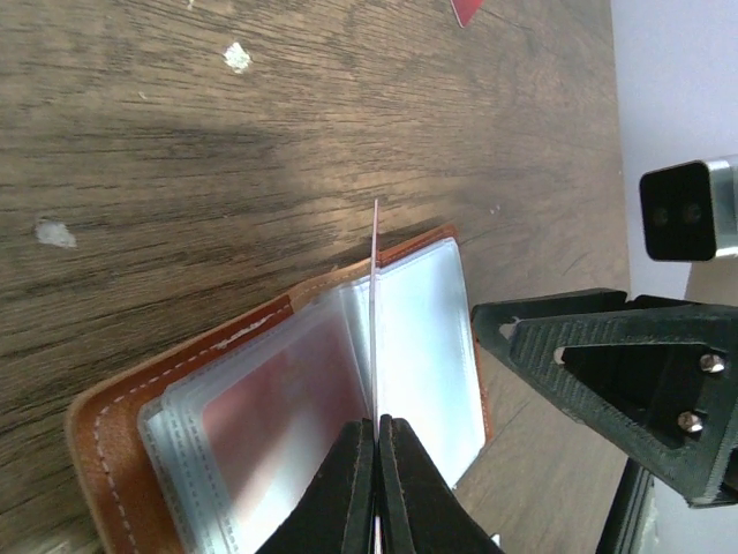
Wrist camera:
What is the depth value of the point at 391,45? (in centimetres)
approximately 16.8 centimetres
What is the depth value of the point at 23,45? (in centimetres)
approximately 8.2 centimetres
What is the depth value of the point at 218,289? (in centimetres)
approximately 11.1 centimetres
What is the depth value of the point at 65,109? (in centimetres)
approximately 8.6 centimetres
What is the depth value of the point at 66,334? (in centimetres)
approximately 8.6 centimetres
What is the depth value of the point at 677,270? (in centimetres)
approximately 52.4 centimetres
